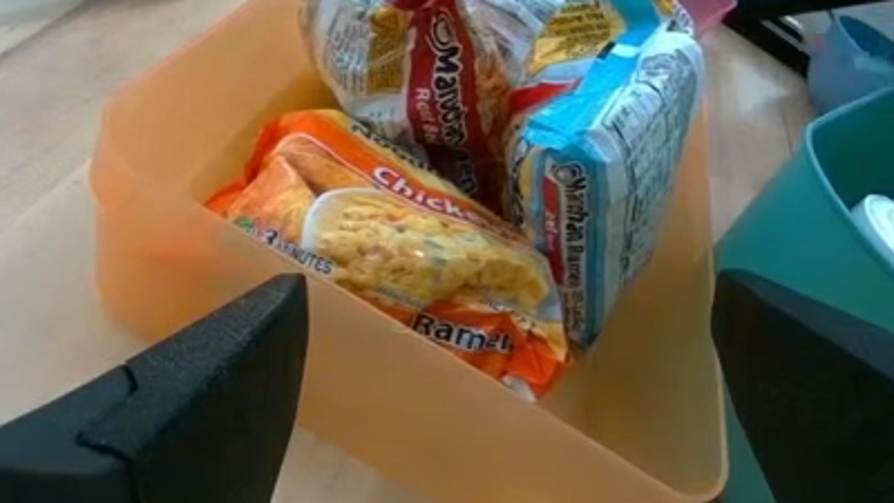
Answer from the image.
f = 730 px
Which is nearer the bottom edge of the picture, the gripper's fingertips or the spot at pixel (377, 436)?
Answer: the spot at pixel (377, 436)
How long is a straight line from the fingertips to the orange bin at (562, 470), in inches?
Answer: 3.9
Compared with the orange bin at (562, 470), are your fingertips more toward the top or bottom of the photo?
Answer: top
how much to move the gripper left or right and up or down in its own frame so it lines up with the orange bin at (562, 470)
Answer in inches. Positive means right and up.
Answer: 0.8, -3.2
